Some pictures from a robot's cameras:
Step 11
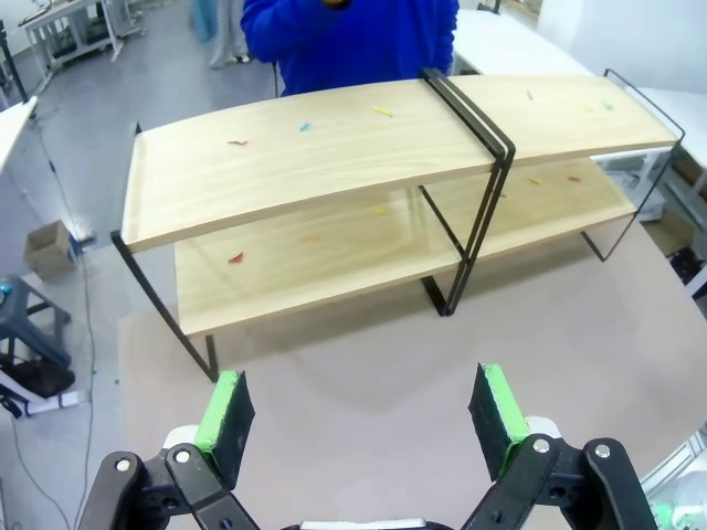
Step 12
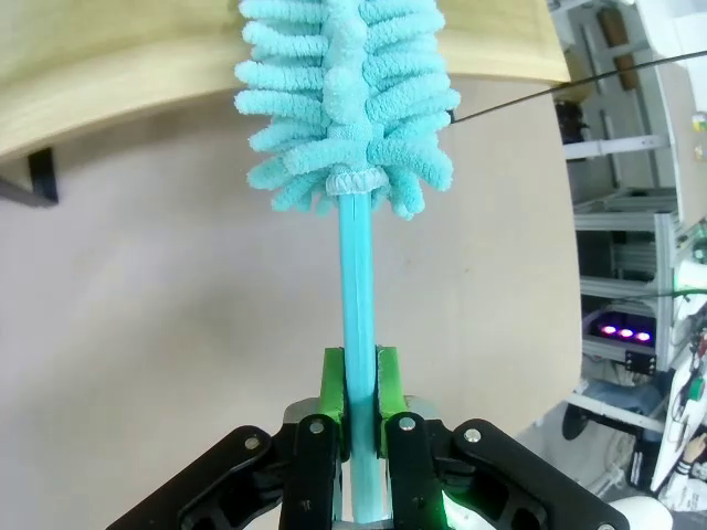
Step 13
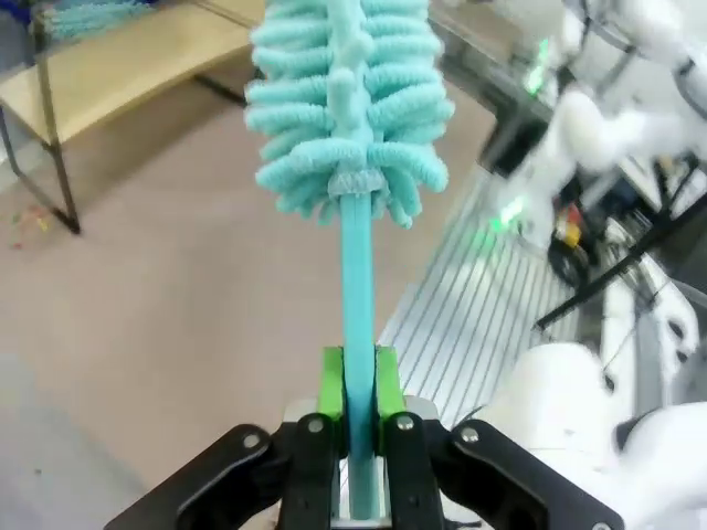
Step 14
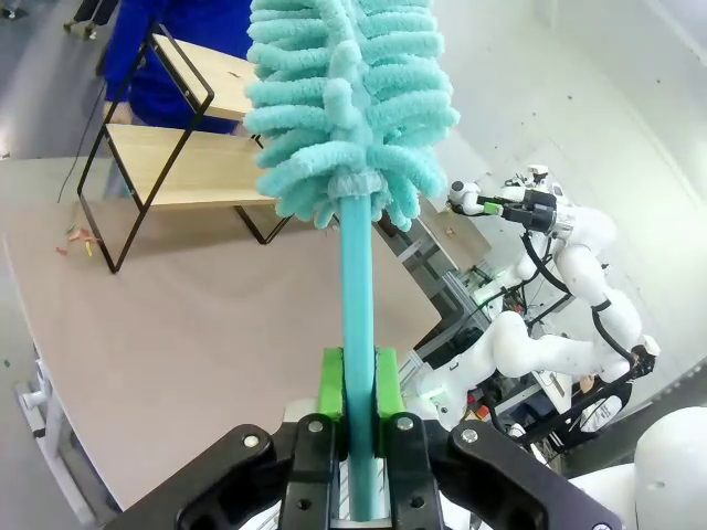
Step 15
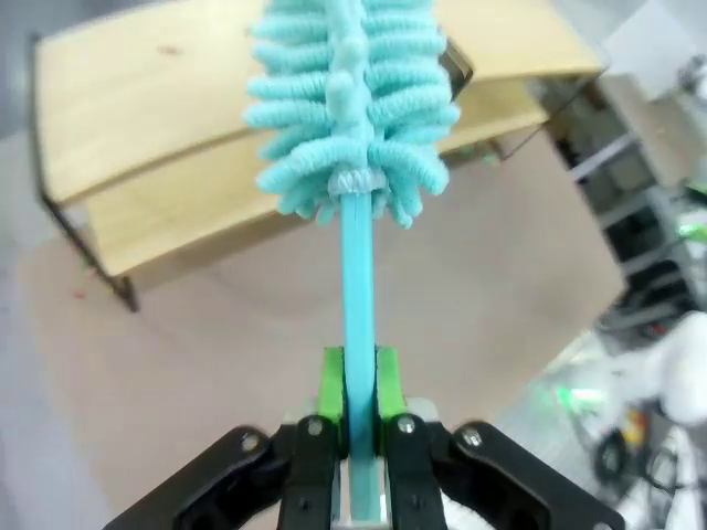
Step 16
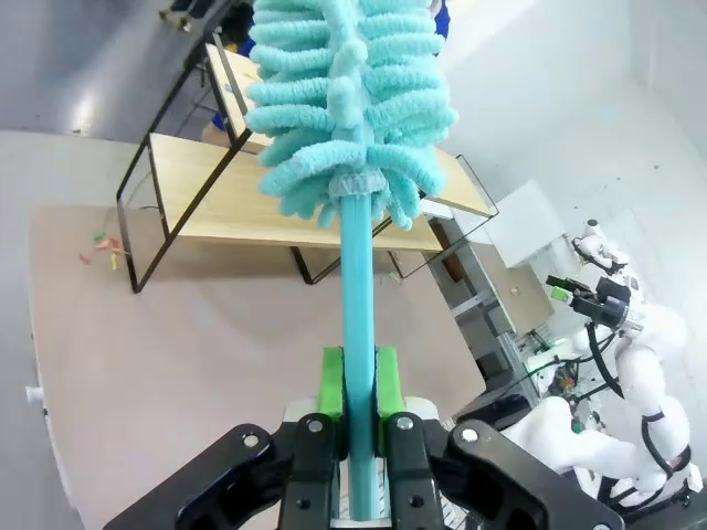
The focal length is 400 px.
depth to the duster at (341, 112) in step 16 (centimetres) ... 10.8
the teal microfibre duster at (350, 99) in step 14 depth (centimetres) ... 10.8
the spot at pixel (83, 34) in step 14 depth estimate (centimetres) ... 221.3
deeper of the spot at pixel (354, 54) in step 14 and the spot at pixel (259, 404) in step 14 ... spot at pixel (259, 404) in step 14
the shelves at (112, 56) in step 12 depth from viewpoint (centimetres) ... 13.4
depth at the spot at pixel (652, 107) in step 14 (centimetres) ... 258.3
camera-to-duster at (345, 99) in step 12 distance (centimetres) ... 10.1
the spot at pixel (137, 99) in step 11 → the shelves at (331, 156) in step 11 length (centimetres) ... 325.3
